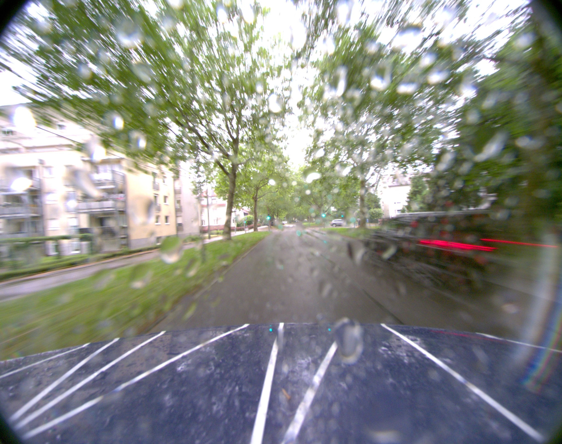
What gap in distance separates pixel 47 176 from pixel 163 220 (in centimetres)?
1130

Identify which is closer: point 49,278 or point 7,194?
point 49,278

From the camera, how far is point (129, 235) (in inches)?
806

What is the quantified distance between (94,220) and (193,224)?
1247cm

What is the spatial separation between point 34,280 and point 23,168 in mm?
23033

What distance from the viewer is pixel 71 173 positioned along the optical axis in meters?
20.9

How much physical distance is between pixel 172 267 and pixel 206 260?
131 centimetres

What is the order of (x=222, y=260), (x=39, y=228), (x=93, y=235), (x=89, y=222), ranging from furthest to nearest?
(x=39, y=228) > (x=89, y=222) > (x=93, y=235) > (x=222, y=260)

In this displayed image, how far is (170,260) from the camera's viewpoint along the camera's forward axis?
31.0 ft

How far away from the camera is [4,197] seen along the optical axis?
20.6 meters

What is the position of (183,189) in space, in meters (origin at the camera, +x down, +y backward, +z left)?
(-5.08, -29.22, 14.58)

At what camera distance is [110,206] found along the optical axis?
62.3 ft

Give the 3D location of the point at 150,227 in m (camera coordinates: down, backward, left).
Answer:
(0.41, -23.52, 15.64)

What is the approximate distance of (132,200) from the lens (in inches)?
824

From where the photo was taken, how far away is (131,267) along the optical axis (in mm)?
9683

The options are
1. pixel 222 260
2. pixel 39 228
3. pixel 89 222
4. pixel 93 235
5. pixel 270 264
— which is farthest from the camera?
pixel 39 228

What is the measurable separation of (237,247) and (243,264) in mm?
4277

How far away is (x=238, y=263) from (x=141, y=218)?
775 inches

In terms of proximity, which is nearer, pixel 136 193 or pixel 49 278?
pixel 49 278

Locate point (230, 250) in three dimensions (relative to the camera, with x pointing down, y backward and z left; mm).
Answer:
(1500, -11099, 2894)

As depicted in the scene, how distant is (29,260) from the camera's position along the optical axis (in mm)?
15911

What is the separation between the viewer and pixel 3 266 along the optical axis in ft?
52.9
